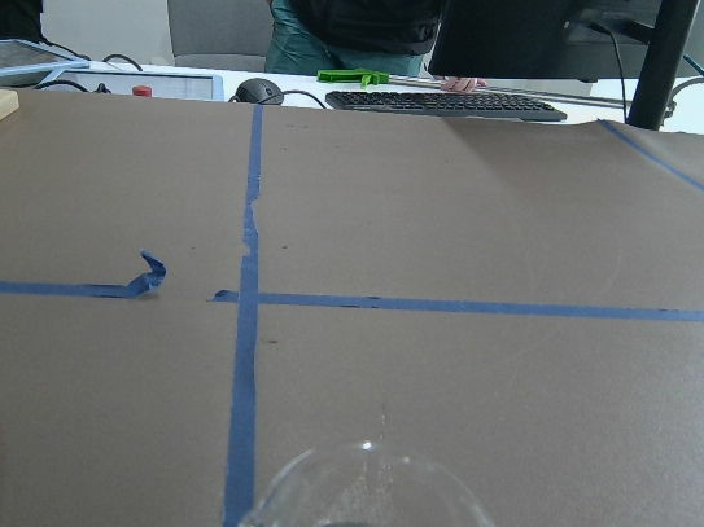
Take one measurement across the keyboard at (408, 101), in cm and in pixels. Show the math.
True span: about 44.7 cm
Edges: (326, 97), (553, 108)
Span in the image = sqrt((553 - 326)^2 + (108 - 97)^2) = 227 px
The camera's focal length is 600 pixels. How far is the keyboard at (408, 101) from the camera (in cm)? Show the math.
Distance = focal length * true span / span in the image = 600 * 44.7 / 227 = 118.1 cm
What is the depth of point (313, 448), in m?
0.222
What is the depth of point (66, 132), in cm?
52.9
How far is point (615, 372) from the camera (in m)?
0.279
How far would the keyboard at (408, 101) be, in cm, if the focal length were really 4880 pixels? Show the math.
Distance = focal length * true span / span in the image = 4880 * 44.7 / 227 = 961.0 cm
